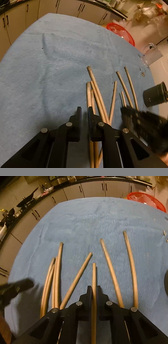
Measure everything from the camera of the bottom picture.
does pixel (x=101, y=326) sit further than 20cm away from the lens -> No.
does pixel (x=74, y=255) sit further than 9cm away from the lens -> Yes.
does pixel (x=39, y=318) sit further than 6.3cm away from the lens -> Yes.
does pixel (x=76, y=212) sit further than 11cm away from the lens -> Yes.
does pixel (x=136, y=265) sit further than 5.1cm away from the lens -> Yes.
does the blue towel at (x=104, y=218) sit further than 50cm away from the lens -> No.
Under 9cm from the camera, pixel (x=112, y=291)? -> No.
